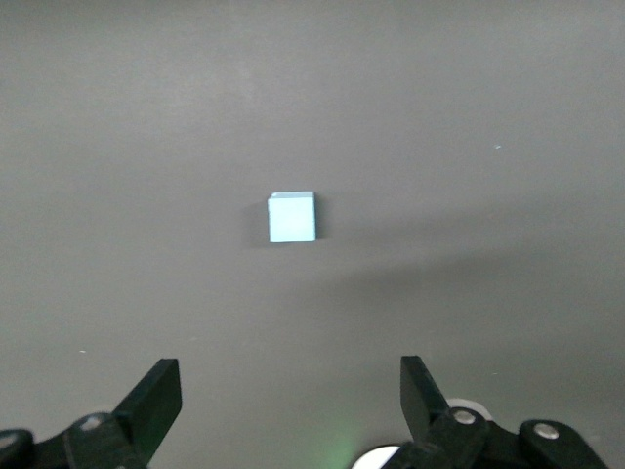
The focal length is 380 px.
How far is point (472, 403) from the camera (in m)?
0.642
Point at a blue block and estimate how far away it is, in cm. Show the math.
Location: (291, 218)
Edges: (268, 217), (316, 217)
Span in the image = 316 - 268 = 48 px
Real span ~ 6.4 cm
Depth = focal length * real span / span in the image = 380 * 6.4 / 48 = 50.7 cm
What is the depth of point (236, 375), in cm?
62.8
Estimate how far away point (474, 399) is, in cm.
64.1
